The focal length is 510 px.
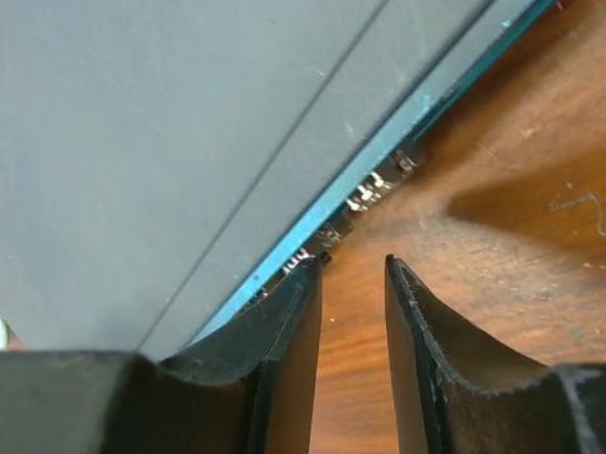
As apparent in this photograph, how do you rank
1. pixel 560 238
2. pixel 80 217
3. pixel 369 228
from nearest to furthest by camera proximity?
pixel 560 238 < pixel 369 228 < pixel 80 217

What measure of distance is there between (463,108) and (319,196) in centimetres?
5.0

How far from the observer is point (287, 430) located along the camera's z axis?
0.085 metres

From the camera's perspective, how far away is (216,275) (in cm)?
17.3

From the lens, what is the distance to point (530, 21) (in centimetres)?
10.9

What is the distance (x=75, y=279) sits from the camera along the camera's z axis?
0.249 metres

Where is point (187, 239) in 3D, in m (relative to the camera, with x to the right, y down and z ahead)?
(-0.038, 0.004, 0.175)

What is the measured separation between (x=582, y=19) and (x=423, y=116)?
0.159 ft

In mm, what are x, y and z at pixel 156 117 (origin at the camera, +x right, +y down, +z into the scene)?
(-44, -33, 157)

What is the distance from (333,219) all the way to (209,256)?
0.156ft

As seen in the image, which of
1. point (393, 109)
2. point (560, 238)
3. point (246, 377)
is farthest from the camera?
point (560, 238)

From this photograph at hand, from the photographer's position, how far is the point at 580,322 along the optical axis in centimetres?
14.3

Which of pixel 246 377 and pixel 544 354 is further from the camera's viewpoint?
pixel 544 354

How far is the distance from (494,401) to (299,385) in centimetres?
6.1

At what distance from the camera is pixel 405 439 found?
97mm

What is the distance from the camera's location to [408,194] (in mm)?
163

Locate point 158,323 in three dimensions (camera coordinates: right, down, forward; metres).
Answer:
(-0.058, 0.039, 0.215)

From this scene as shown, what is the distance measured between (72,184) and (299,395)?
15.1 cm

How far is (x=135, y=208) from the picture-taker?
0.188 m

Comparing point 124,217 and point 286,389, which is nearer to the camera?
point 286,389

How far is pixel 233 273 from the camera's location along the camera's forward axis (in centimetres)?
16.6

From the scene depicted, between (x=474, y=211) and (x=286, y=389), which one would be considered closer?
(x=286, y=389)

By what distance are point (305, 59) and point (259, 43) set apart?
14 millimetres
